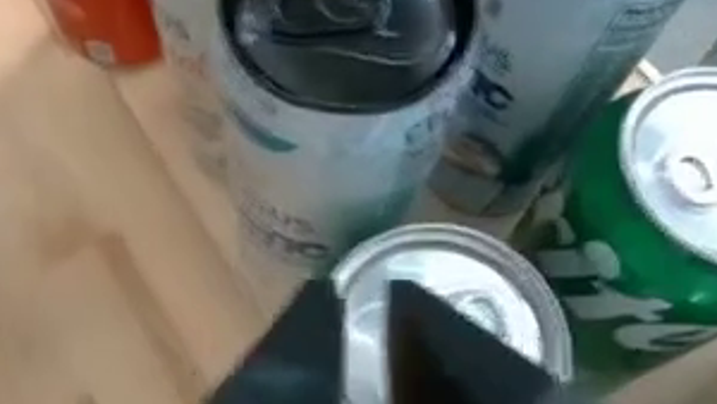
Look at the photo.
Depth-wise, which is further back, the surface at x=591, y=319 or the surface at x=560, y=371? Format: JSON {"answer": "surface at x=591, y=319"}
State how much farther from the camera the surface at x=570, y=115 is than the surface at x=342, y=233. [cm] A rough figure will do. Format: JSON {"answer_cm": 4}
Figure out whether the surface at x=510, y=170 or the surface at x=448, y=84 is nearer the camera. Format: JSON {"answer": "surface at x=448, y=84"}
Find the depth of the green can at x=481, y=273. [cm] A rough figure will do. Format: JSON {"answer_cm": 17}
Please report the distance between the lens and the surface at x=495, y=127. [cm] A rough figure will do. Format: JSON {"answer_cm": 25}
